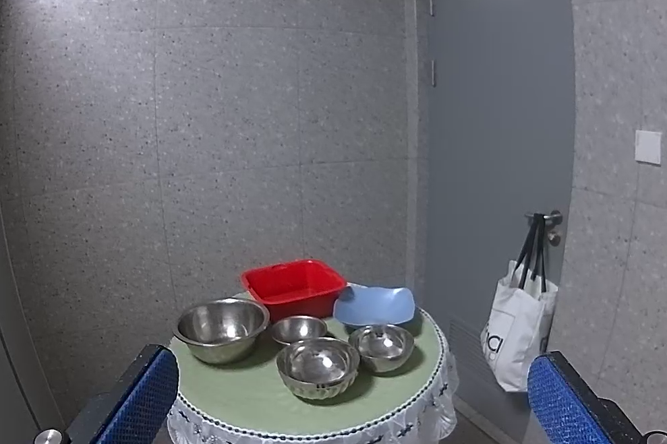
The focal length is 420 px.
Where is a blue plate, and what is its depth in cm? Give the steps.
Location: (374, 306)
Edges: (333, 307), (417, 307)
Apparent size = 417 - 333 = 84 px
Actual size ≈ 20.0 cm
Distance from the camera = focal length × actual size / apparent size = 420 × 20.0 / 84 = 100.0 cm
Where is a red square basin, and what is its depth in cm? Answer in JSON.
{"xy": [293, 281], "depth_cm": 120.3}
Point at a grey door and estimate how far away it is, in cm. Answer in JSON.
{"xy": [498, 137], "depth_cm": 164.6}
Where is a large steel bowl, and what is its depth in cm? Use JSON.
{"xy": [221, 329], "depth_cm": 91.8}
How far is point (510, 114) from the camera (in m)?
1.573
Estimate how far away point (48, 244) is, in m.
1.404
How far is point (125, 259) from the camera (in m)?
1.607
